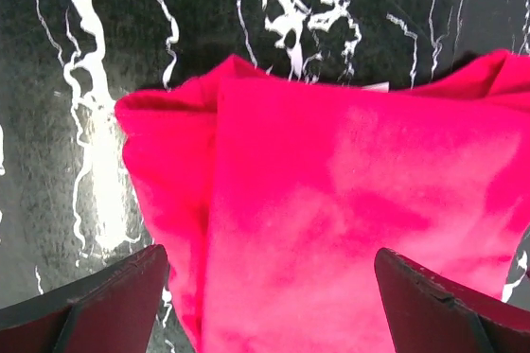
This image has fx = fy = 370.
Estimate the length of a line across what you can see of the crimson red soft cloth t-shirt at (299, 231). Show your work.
Physical size ≈ 22.7 cm
Opposite edges: (154, 237), (528, 222)
Apparent size = √((528 − 154)² + (237 − 222)²) = 374 px
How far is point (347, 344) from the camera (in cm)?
23.9
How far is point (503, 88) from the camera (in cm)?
20.3
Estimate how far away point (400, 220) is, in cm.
20.8
